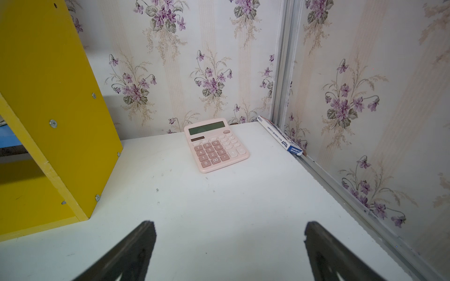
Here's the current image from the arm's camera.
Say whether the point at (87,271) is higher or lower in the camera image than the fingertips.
lower
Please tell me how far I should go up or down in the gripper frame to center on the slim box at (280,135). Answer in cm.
down: 9.0cm
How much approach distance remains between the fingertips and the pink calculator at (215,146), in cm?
about 26.1cm
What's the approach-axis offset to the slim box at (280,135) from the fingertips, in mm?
about 317mm
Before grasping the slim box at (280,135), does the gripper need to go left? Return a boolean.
false
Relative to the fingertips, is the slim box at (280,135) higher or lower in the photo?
higher
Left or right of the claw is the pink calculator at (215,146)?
left
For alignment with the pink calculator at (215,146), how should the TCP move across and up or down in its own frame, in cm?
left: 2.8cm and down: 9.0cm
